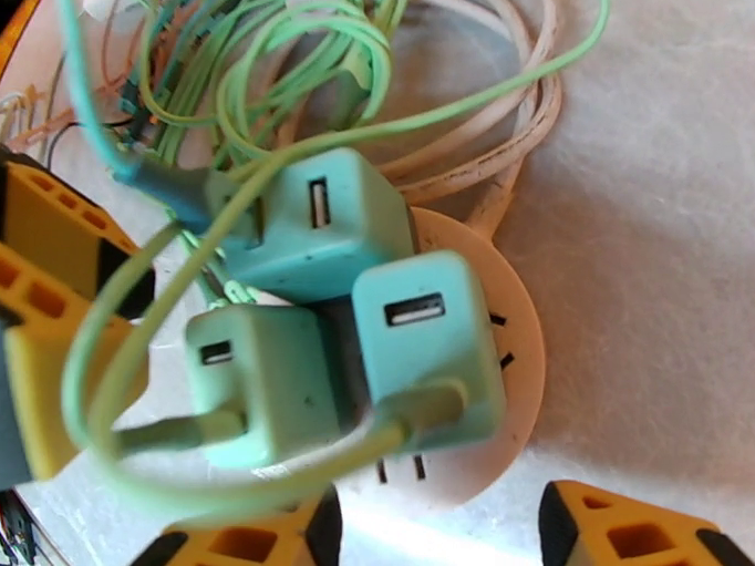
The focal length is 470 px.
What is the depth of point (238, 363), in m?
0.092
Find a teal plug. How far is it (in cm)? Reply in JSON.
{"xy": [335, 220], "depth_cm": 9.8}
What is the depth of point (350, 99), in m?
0.163
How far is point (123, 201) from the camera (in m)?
0.184
